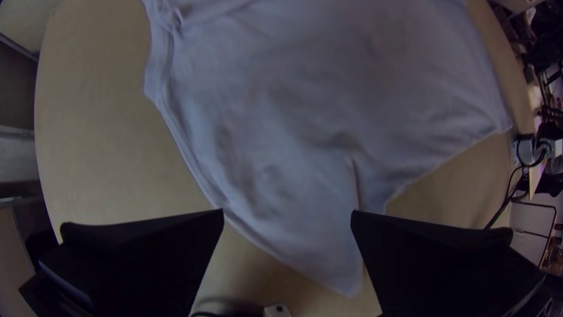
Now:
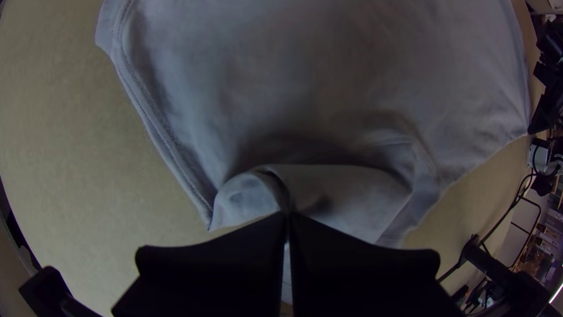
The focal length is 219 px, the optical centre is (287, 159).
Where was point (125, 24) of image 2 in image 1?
[164, 83]
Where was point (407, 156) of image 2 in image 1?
[358, 161]
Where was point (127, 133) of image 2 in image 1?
[165, 153]
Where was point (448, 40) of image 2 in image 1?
[388, 70]
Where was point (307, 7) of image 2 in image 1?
[274, 70]
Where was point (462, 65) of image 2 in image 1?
[405, 86]
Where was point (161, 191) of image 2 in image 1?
[187, 191]
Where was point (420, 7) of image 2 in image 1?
[359, 50]
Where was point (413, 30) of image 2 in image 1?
[353, 70]
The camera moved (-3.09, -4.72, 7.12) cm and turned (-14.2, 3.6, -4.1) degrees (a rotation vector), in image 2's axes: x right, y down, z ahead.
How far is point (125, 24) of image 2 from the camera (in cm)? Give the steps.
Match in image 1: (164, 83)
Lens distortion: too large to triangulate
Depth by eye ~ 8.8 cm
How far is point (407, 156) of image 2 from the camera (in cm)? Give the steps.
Match in image 1: (358, 161)
Lens distortion: too large to triangulate
Depth by eye ~ 15.4 cm
